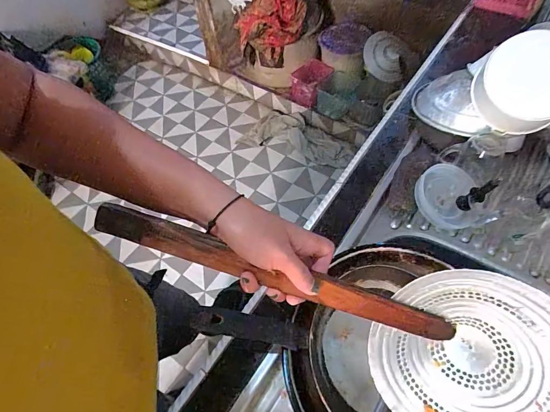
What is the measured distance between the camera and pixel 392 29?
144.8 cm

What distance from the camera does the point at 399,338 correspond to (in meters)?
0.393

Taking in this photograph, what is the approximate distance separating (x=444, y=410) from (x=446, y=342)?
0.231ft

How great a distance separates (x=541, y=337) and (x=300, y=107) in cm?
173.5

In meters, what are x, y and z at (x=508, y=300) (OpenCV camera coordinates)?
(0.220, 0.089, 0.328)

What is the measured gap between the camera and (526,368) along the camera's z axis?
1.123ft

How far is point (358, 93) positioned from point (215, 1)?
0.887m

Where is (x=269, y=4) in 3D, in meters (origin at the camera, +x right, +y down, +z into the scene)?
(-0.024, -0.928, 1.600)

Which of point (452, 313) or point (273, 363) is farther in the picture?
point (273, 363)

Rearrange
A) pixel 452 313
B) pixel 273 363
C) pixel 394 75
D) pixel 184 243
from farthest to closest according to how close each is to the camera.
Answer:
pixel 394 75, pixel 273 363, pixel 452 313, pixel 184 243

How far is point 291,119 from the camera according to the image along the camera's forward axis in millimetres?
1947

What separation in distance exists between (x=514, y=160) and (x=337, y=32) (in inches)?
50.92

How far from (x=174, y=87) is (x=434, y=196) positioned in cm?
204.7

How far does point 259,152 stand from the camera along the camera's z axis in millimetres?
1891

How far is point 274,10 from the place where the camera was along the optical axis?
158.4 cm

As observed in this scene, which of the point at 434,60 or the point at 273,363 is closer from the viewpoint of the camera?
the point at 273,363

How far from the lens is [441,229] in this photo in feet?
1.978

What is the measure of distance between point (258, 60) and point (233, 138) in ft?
1.421

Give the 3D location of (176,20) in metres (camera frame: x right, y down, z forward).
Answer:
(-0.718, -1.349, 2.529)

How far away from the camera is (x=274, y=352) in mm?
497

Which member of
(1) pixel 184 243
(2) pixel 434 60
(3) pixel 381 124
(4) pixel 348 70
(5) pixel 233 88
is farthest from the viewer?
(5) pixel 233 88

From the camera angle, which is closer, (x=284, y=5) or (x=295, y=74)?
(x=284, y=5)

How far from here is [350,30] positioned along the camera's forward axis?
1.657 m
